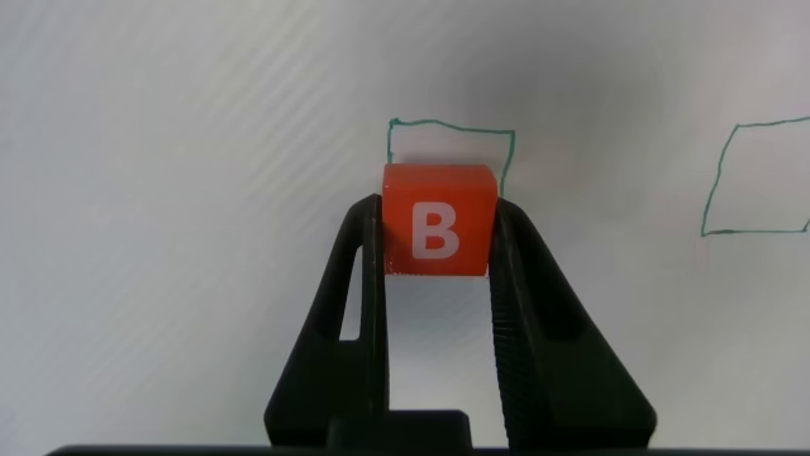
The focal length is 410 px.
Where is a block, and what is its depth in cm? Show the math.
Location: (439, 196)
Opposite edges: (382, 218), (492, 220)
Apparent size = sqrt((492 - 382)^2 + (220 - 218)^2) = 110 px
Physical size ≈ 3.0 cm
Depth = focal length * physical size / apparent size = 410 * 3.0 / 110 = 11.2 cm
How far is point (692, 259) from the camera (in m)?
0.149
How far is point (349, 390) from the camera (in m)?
0.071
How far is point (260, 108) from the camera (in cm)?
12.6
